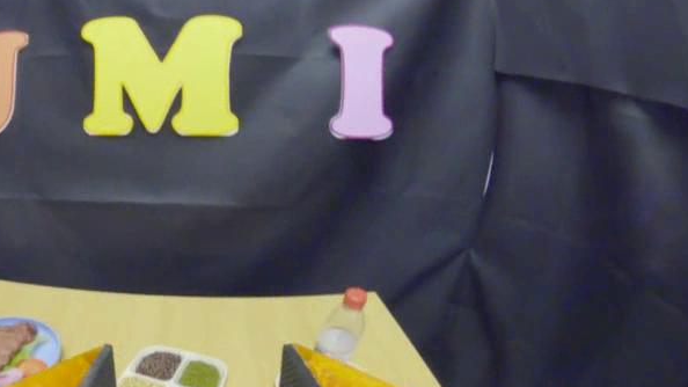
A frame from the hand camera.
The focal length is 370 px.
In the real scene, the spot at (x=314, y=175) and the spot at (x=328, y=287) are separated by 37 cm, point to point.
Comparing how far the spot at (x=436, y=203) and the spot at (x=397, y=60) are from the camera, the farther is the spot at (x=436, y=203).
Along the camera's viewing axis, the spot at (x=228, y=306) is 73 cm out.
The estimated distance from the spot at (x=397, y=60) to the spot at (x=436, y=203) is 43 cm.
